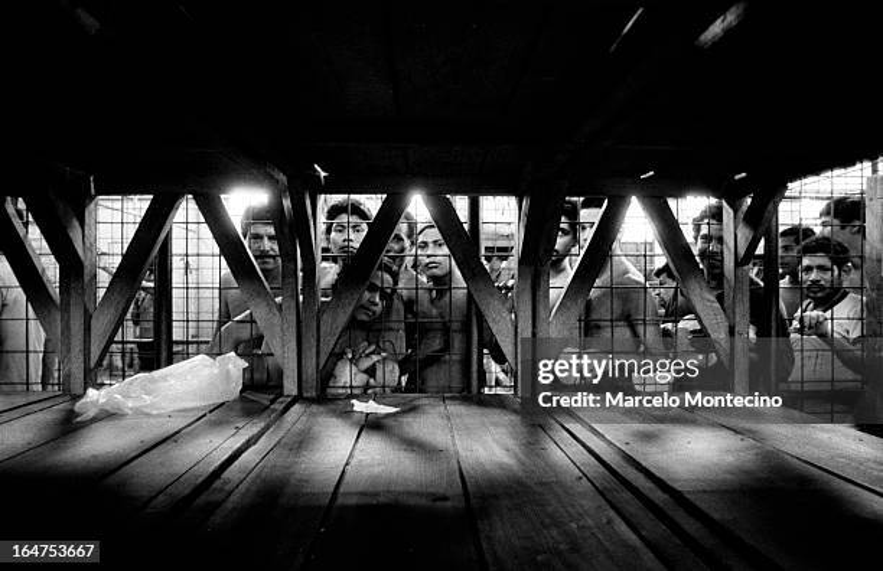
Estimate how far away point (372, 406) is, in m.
4.051
